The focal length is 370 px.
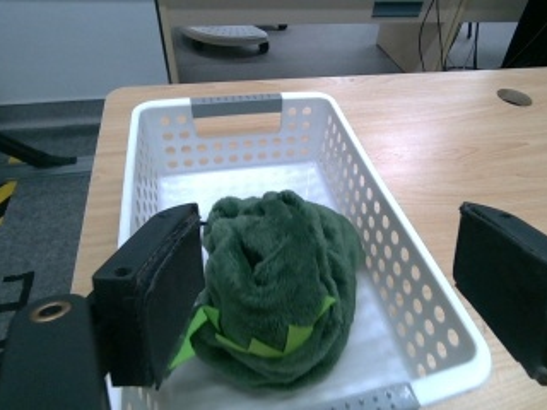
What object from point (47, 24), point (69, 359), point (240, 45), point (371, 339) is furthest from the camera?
point (240, 45)

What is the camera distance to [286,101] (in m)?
0.329

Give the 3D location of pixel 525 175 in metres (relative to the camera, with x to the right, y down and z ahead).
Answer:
(0.274, -0.032, 0.388)

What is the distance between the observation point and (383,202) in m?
0.247

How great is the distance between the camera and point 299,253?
0.178 metres

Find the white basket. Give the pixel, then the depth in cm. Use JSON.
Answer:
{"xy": [416, 282], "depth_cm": 21.9}

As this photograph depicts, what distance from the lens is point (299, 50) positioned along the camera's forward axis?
1.871m

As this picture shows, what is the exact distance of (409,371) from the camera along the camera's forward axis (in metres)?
0.232

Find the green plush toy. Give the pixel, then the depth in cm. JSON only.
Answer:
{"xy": [279, 286], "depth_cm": 16.8}

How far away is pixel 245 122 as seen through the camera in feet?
1.212

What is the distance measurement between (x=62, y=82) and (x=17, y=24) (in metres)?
0.205

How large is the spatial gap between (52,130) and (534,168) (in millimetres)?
1485

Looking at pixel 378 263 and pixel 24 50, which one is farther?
pixel 24 50

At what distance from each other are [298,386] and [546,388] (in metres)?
0.165

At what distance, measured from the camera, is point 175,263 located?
0.080m

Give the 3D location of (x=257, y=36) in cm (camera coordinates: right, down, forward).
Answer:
(-7.4, -78.7, 173.6)

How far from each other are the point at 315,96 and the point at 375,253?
0.498 ft

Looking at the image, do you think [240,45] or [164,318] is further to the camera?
[240,45]

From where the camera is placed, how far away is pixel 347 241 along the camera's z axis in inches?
10.63
